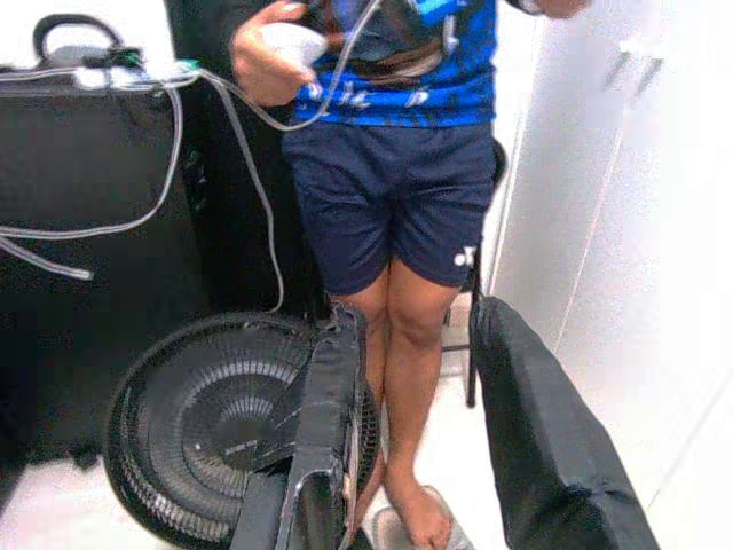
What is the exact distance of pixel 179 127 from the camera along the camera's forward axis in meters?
0.716

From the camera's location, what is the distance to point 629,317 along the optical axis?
0.857 m

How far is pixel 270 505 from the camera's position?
61 millimetres

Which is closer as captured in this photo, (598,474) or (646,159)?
(598,474)

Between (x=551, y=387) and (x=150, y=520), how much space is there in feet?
2.134

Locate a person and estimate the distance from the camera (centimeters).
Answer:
(395, 219), 75.3 centimeters

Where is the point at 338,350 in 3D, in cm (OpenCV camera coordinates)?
(-0.6, 1.3, 8.5)

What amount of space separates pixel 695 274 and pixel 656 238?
0.303 feet

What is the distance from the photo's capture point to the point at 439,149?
2.194 feet

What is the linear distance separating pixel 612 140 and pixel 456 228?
381mm

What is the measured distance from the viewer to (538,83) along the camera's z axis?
1.079 m

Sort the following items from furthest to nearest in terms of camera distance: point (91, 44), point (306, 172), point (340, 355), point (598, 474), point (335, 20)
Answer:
point (91, 44) > point (306, 172) > point (335, 20) > point (340, 355) > point (598, 474)

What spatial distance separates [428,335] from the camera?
838 mm

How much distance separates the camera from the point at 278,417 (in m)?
0.073

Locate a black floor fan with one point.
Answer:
(223,430)

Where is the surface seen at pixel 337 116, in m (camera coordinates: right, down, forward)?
(-0.046, -0.225, 0.664)

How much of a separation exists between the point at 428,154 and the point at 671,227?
0.415 meters

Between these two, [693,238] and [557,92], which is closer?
[693,238]

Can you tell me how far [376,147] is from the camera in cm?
65.8
